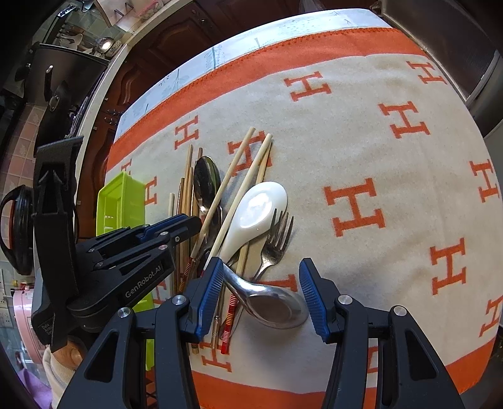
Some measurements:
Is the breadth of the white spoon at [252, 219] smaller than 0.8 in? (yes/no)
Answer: no
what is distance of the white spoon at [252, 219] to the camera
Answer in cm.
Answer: 16.8 cm
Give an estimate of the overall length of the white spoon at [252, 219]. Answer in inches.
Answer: 3.0 in
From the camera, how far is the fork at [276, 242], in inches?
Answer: 6.8 in
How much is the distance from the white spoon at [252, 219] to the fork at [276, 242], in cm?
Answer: 3.0 cm
